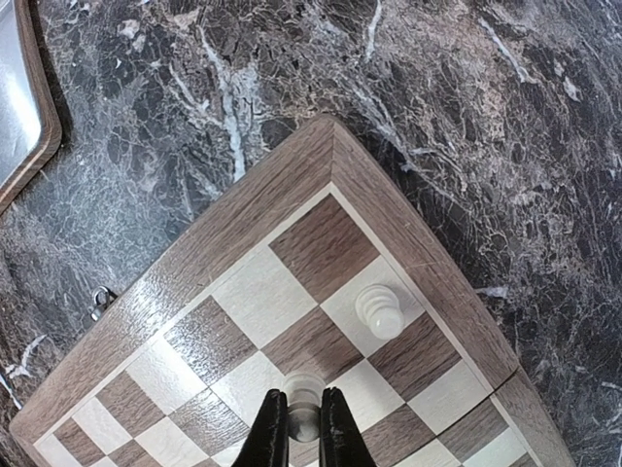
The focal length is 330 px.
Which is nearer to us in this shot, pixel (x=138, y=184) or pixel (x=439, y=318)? pixel (x=439, y=318)
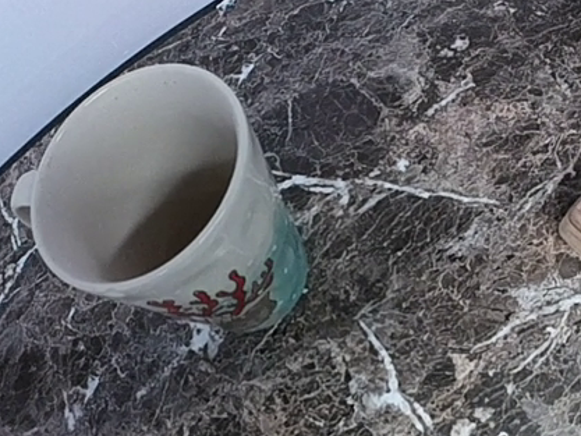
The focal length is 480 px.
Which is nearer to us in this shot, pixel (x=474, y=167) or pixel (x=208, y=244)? pixel (x=208, y=244)
